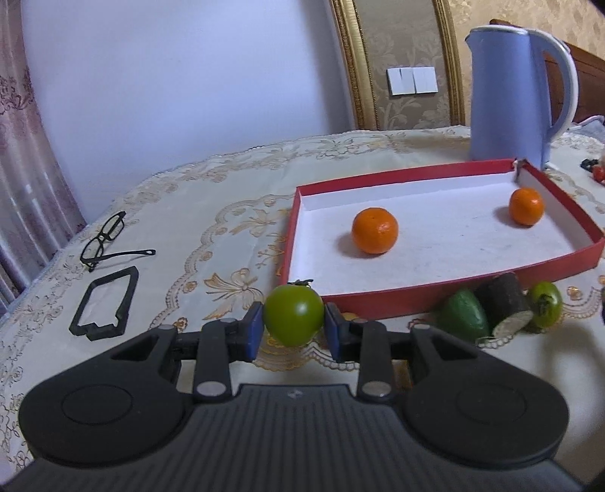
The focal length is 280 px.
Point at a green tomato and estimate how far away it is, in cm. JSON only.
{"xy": [294, 320], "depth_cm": 12.9}
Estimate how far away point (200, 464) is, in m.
0.04
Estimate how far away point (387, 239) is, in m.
0.24
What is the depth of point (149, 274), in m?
0.32
